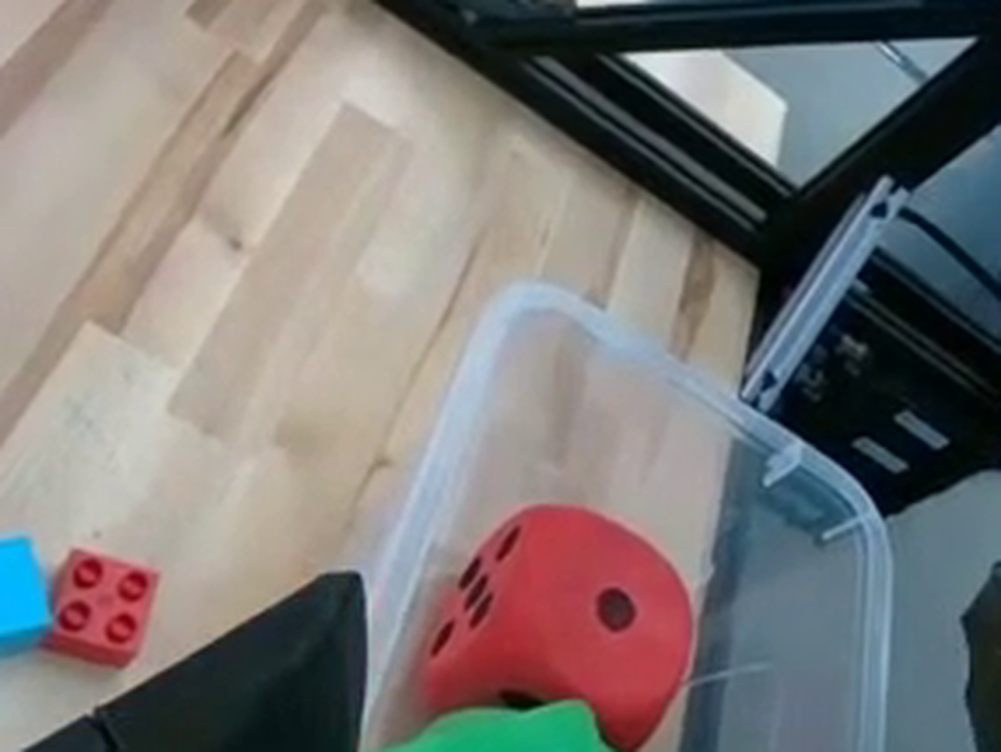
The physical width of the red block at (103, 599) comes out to 33 millimetres.
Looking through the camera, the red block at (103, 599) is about 394 millimetres away.
